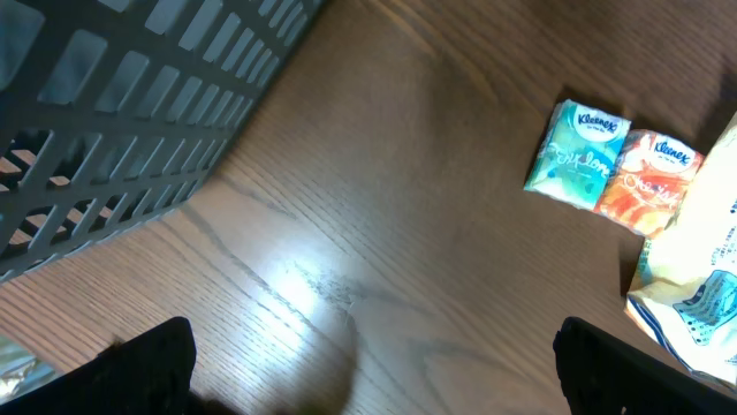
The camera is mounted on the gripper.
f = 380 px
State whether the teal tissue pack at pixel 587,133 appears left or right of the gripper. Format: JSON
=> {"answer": "right"}
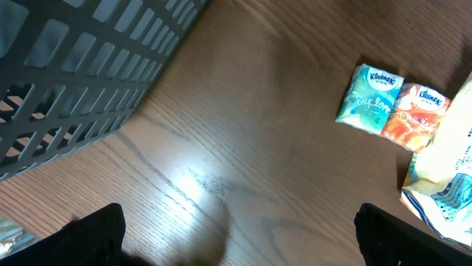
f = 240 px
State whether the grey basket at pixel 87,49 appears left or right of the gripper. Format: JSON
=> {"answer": "left"}
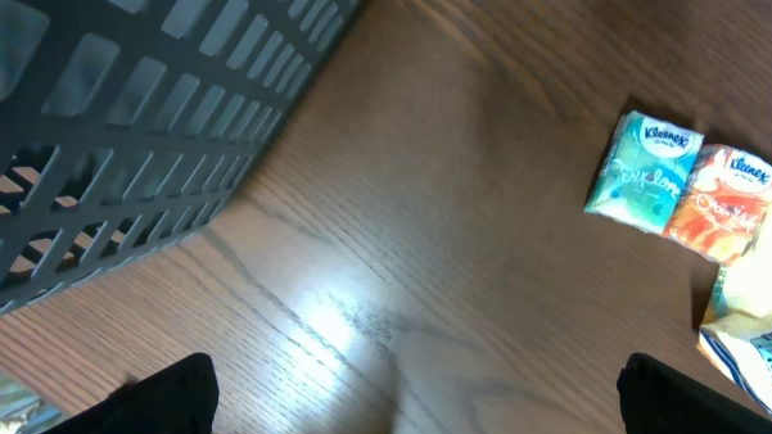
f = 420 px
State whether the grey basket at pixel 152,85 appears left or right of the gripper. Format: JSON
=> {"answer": "left"}
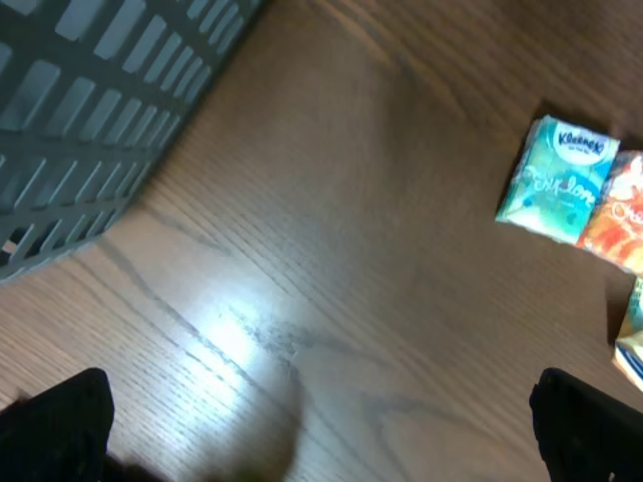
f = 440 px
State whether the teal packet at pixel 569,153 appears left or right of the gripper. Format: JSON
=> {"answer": "right"}
